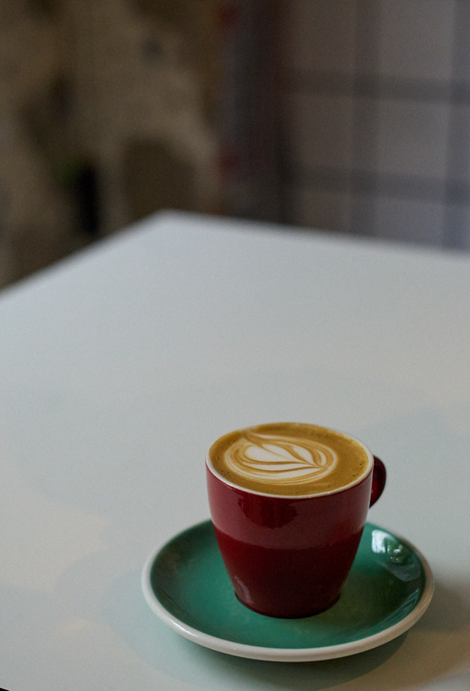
[request] Camera distance of the saucer rim at column 286, row 653 (inches)? Use a full sentence.
[reply] In this image, the depth of the saucer rim at column 286, row 653 is roughly 22.2in.
[request] How far into the scene is the coffee, counting from the camera (inches)? Use a full sentence.
[reply] The coffee sits 24.3in from the camera.
[request] Estimate, in the real 3D scene, the distance from the white rim of cup at column 297, row 496 to the green saucer at column 256, row 635. Use inches. Use a full sentence.
[reply] The 3D distance between the white rim of cup at column 297, row 496 and the green saucer at column 256, row 635 comes to 2.9in.
[request] Quick one: depth of the green saucer (inches)? Use a full sentence.
[reply] Looking through the camera, the green saucer is about 23.4in away.
[request] what is distance between the coffee at column 290, row 459 and point column 243, row 573
Use inches. Use a full sentence.
[reply] The segment joining the coffee at column 290, row 459 and point column 243, row 573 has a length of 2.4in.
